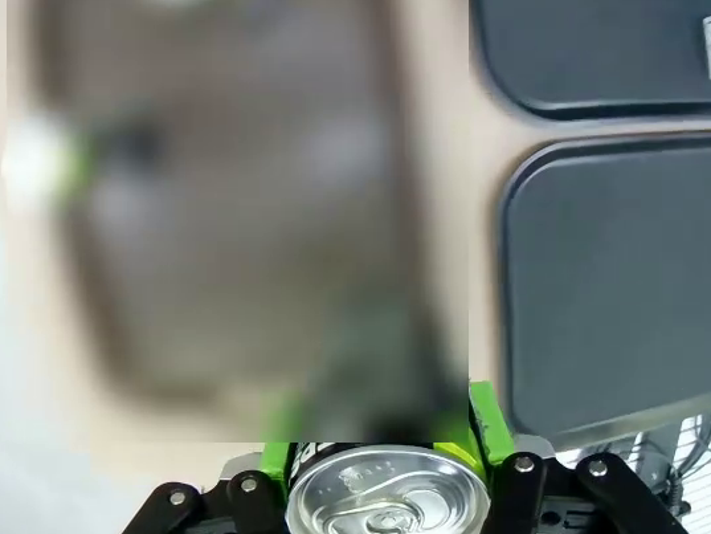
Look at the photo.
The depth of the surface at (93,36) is 30.7 centimeters.
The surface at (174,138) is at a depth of 32.9 centimeters.
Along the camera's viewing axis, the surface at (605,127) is 31.2 centimeters out.
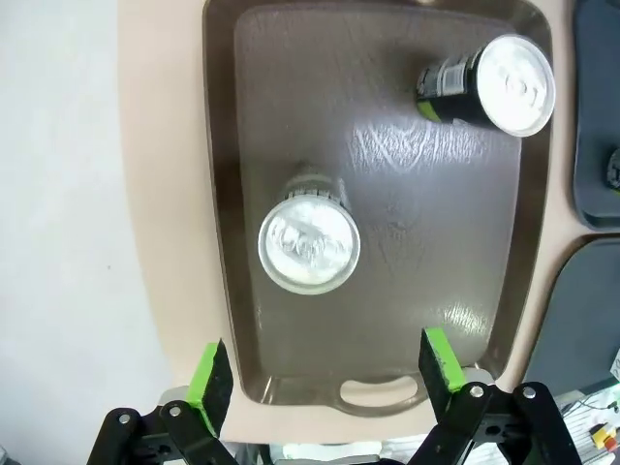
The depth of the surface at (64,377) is 37.9 centimeters.
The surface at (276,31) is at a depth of 24.2 centimeters.
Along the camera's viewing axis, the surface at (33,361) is 37.5 centimeters out.
